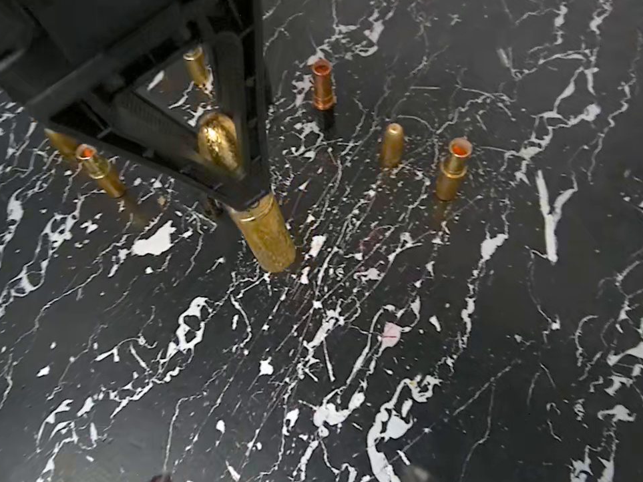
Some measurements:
Out of the spot at (495, 361) and the spot at (392, 15), which is closer in? Answer in a sentence.

Looking at the spot at (495, 361) and the spot at (392, 15), what sits nearer the lens is the spot at (495, 361).

how far the spot at (485, 57) from the spot at (500, 330)
In centimeters, please. Answer in a sentence.

The Euclidean distance from the spot at (485, 57) to the spot at (500, 330) measures 26.1 cm.

Quick one: depth of the spot at (485, 57) in centimeters? Tell me briefly.

The depth of the spot at (485, 57) is 46.1 cm.

What's the depth to the spot at (466, 353) in centimeters? Answer in a sentence.

Judging by eye, the spot at (466, 353) is 34.5 cm from the camera.

Say the depth of the spot at (606, 369). In centimeters, please. Answer in a sentence.

The image puts the spot at (606, 369) at a depth of 33.7 cm.

